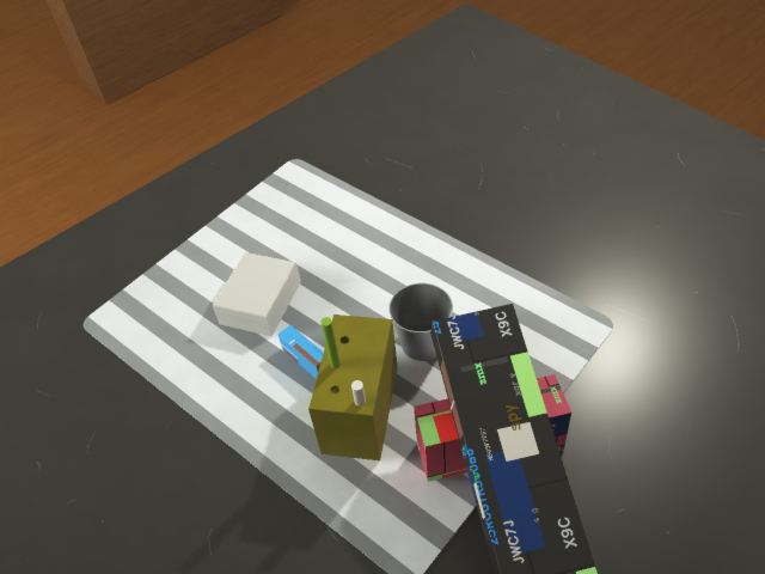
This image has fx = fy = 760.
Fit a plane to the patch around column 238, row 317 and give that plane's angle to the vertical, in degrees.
Approx. 1°
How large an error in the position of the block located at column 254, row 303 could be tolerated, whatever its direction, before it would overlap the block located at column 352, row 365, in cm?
Approx. 7.6 cm
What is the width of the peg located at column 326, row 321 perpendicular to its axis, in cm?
Approx. 0.8 cm
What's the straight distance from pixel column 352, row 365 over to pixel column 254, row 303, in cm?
Approx. 15.0 cm
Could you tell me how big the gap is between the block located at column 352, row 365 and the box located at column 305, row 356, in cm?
Approx. 0.8 cm
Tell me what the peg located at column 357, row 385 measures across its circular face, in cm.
Approx. 0.9 cm
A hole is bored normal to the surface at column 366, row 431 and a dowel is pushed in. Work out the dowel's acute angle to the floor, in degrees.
Approx. 0°
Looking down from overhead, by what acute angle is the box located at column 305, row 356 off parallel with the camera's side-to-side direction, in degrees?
Approx. 46°
